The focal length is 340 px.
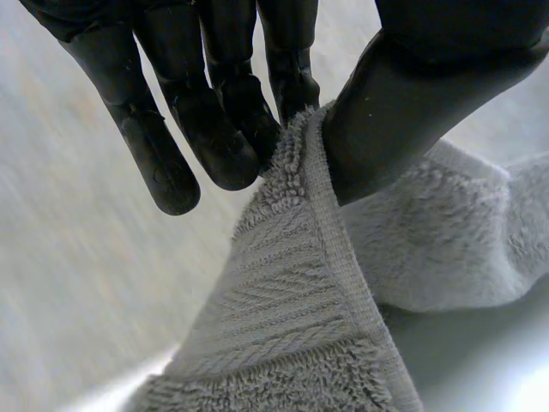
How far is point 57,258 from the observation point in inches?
18.48

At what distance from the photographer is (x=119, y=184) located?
1.674ft

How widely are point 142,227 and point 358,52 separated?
57.8 cm

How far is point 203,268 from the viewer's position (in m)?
0.557

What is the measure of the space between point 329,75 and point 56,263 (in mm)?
594

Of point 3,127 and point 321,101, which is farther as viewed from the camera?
point 321,101

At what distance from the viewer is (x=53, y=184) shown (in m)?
0.473

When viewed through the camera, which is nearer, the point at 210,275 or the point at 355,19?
the point at 210,275

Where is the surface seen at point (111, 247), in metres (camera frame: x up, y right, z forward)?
(-0.058, -0.244, 0.500)

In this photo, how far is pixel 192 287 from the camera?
0.547m

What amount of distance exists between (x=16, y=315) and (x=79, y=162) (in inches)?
8.74

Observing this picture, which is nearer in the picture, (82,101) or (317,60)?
(82,101)

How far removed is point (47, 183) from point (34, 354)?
233 millimetres

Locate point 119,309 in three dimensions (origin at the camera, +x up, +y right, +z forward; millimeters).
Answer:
(-150, -232, 498)

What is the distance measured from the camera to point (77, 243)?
481mm

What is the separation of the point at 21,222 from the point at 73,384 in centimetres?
23.5

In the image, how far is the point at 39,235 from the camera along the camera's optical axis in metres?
0.462

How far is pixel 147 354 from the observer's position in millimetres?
510

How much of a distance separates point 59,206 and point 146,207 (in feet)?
0.381

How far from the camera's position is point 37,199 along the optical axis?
463 millimetres

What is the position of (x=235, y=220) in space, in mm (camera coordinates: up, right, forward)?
(-20, -69, 585)
